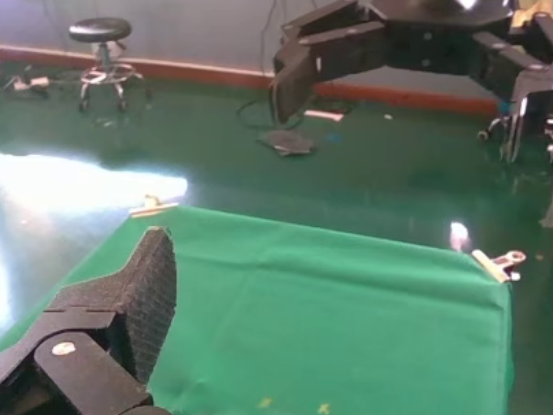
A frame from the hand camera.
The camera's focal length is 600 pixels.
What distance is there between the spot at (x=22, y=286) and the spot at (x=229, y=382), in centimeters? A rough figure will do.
148 centimeters
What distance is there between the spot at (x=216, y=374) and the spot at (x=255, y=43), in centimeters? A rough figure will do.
280 centimeters
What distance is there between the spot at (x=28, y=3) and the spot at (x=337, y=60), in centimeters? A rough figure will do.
375 centimeters
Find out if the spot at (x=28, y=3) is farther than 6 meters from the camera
no
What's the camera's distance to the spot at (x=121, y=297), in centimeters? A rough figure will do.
13 centimeters
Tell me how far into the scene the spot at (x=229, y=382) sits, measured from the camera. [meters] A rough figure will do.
0.65 meters
